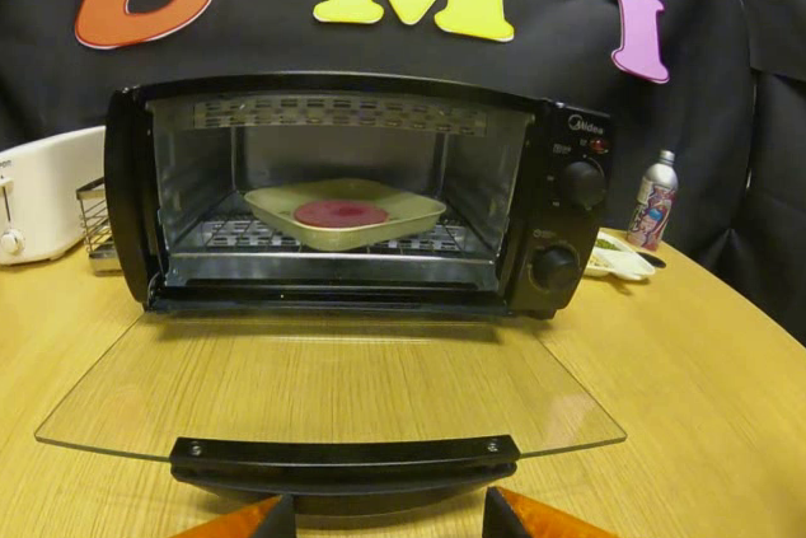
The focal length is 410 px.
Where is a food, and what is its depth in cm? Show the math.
Pixel: (324, 214)
Edge pixels: (293, 214), (388, 214)
Apparent size = 388 - 293 = 95 px
Real size ~ 7.5 cm
Depth = focal length * real size / apparent size = 410 * 7.5 / 95 = 32.4 cm
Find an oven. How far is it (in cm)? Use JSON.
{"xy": [420, 216], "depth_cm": 31.4}
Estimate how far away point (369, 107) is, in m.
0.210
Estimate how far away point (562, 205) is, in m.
0.230
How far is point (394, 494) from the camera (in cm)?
14.0
